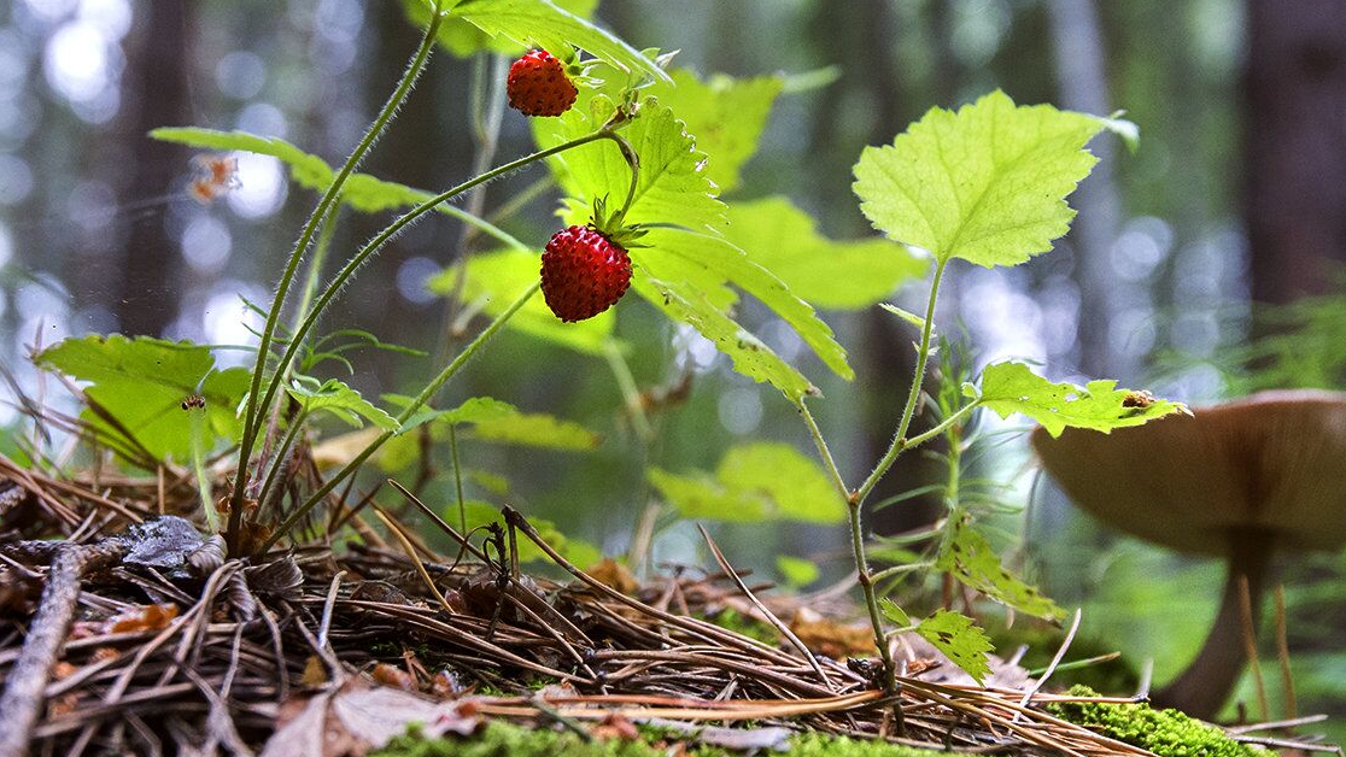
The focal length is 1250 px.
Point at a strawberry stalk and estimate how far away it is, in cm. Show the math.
Location: (298, 263)
Endpoints: (227, 540), (433, 9)
Size in the image = √((433 - 227)² + (540 - 9)²) = 570 px
Real size ≈ 7.6 cm
Distance from the camera = focal length · real size / size in the image = 1250 · 7.6 / 570 = 16.7 cm
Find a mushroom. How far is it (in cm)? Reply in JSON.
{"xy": [1250, 499], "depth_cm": 25.4}
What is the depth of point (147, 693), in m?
0.14
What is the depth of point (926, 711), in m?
0.18
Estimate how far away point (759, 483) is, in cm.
26.1
